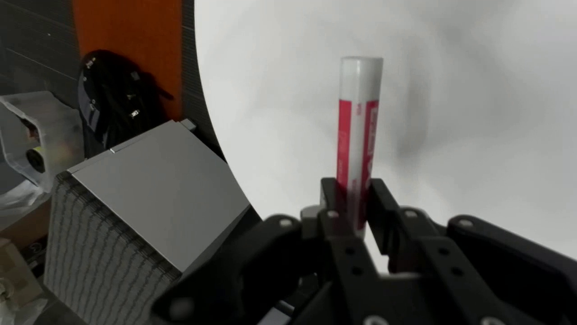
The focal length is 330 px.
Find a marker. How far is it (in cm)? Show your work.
Location: (359, 131)
Endpoints: (337, 144), (374, 147)
Apparent span = √((374 - 337)² + (147 - 144)²) = 37 px
Real span ≈ 1.7 cm
Depth = focal length · real span / apparent span = 330 · 1.7 / 37 = 15.2 cm
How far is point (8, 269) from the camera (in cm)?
131.1
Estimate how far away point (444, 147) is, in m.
0.307
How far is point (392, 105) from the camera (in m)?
0.310
